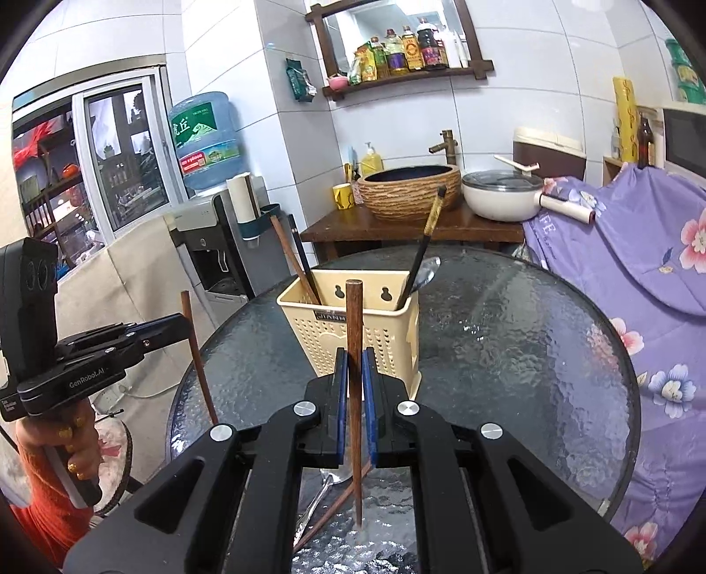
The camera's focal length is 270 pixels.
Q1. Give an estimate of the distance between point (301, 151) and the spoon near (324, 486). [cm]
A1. roughly 109.4cm

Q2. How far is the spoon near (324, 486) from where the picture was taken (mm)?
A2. roughly 232mm

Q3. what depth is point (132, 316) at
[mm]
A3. roughly 828mm

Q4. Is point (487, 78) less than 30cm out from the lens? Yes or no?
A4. no

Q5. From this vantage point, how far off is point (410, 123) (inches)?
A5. roughly 41.0in

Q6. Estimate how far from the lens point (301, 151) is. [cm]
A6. roughly 99.8cm

